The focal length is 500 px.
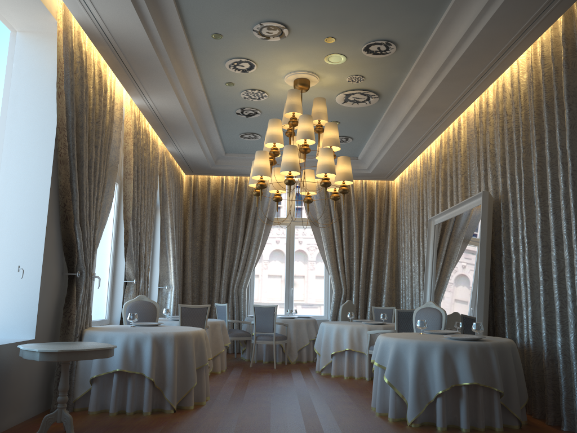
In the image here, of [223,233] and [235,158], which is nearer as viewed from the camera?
[235,158]

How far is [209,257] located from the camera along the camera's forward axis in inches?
461

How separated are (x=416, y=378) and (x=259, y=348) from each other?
206 inches

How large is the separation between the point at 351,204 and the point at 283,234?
23.0 feet

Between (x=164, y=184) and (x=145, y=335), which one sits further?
(x=164, y=184)

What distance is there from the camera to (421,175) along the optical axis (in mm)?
10009

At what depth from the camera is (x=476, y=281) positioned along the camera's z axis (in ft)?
21.0

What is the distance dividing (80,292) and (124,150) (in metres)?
2.80

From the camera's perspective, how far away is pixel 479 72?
6.24m

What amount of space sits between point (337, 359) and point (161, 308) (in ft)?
13.3

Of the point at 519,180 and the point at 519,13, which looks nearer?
the point at 519,13

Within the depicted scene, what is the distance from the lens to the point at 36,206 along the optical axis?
5.19 metres

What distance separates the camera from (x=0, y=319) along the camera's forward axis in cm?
500

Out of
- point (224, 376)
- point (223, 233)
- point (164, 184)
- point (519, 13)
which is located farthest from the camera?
point (223, 233)

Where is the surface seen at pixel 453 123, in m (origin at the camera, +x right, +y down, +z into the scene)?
(2.71, -1.53, 8.23)

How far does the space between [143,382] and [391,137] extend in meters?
5.90

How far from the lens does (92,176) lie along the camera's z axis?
589 cm

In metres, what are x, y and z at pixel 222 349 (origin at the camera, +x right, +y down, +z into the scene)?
(-1.08, 2.17, 8.19)

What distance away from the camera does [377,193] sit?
468 inches

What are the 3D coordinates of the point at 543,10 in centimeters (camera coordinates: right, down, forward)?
(250, -202, 490)

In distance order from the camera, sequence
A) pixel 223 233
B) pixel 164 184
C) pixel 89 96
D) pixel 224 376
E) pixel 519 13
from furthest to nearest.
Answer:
pixel 223 233 > pixel 164 184 > pixel 224 376 > pixel 89 96 > pixel 519 13

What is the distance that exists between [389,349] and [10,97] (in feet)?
16.1

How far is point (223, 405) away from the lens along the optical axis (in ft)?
18.7
